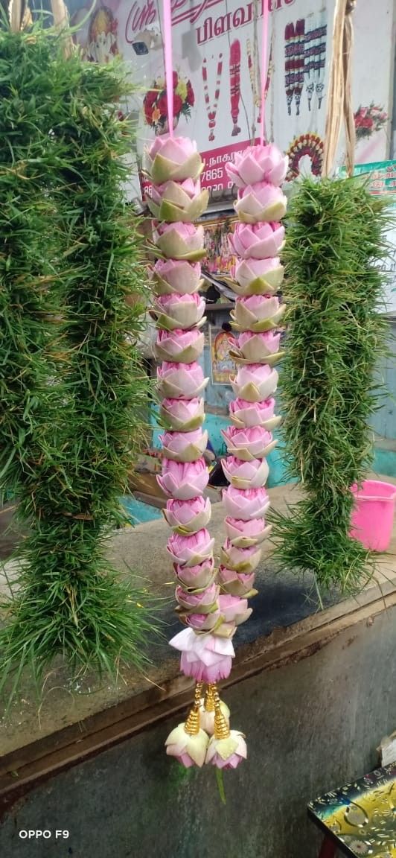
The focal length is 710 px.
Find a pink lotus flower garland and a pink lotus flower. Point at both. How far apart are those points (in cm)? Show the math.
Pink lotus flower garland: at (190, 462), depth ≈ 92.8 cm
Pink lotus flower: at (204, 655), depth ≈ 99.5 cm
Offset in the image plane ≈ 27.5 cm
Depth offset = 99.5 - 92.8 = 6.7 cm
Distance = sqrt(offset in the image plane^2 + depth offset^2) = sqrt(27.5^2 + 6.7^2) = 28.3 cm
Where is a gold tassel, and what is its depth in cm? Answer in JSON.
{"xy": [194, 713], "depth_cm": 101.4}
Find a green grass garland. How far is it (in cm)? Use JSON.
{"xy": [329, 372], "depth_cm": 116.4}
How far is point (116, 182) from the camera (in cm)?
88.4
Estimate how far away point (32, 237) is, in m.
0.803
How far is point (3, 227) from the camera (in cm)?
78.6
